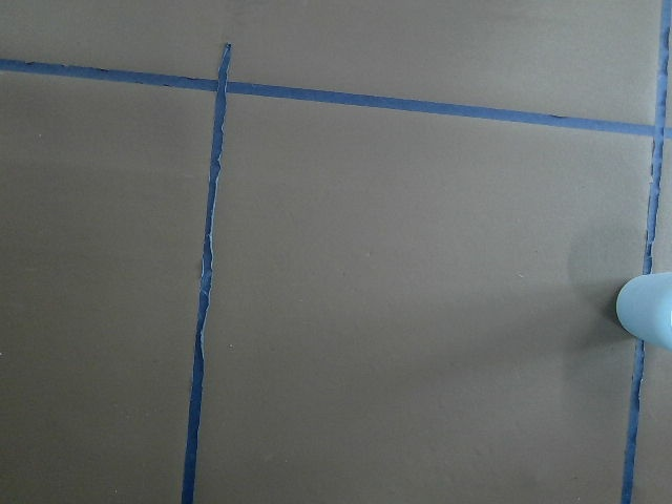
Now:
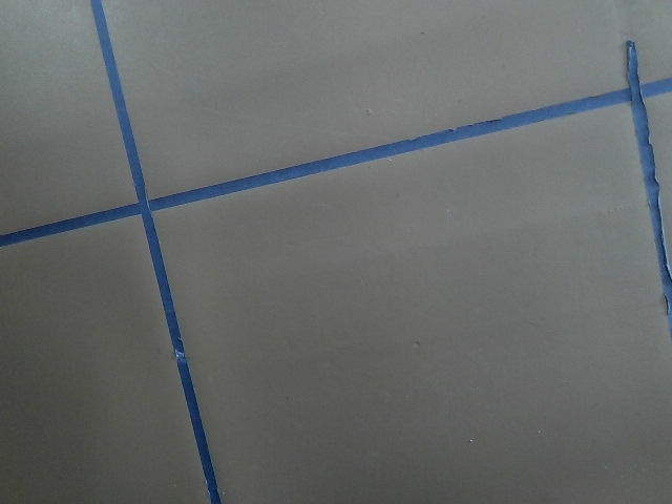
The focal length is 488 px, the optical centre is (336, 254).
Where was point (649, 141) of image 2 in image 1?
[222, 128]
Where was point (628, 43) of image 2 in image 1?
[226, 45]
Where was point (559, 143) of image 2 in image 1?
[150, 106]
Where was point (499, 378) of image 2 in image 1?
[42, 300]
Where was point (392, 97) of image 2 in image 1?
[20, 19]
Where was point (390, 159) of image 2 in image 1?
[1, 72]
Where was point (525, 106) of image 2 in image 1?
[131, 67]
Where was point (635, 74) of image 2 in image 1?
[225, 70]
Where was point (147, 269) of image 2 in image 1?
out of view
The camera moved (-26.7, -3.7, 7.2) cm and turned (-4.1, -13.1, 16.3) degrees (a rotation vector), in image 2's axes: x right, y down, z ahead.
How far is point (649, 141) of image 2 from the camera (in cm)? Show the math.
Same point in image 1: (222, 128)
Lens distortion: small
With the camera's turn undone = (222, 128) rotated by (4.1, 13.1, -16.3) degrees = (298, 117)
Shift in x = 298 - 649 = -351 px
Pixels from centre = 298 - 336 = -38 px
Depth = (focal length × move right - pixels from centre × move ahead) / shift = (488 × (-26.7) - (-38) × 7.2) / (-351) = (-13029.6 - (-273.6)) / (-351) = -12756 / (-351) = 36.3 cm
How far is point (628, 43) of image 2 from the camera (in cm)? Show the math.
Same point in image 1: (226, 45)
Lens distortion: small
With the camera's turn undone = (226, 45) rotated by (4.1, 13.1, -16.3) degrees = (278, 36)
Shift in x = 278 - 628 = -350 px
Pixels from centre = 278 - 336 = -58 px
Depth = (focal length × move right - pixels from centre × move ahead) / shift = (488 × (-26.7) - (-58) × 7.2) / (-350) = (-13029.6 - (-417.6)) / (-350) = -12612 / (-350) = 36.0 cm
